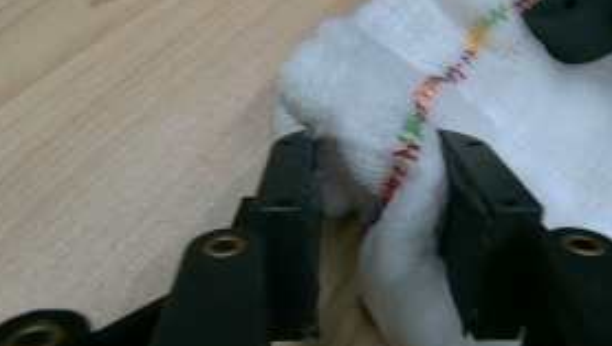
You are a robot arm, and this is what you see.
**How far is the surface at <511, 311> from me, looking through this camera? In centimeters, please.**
~7.2 cm

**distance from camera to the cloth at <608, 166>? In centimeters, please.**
~10.0 cm

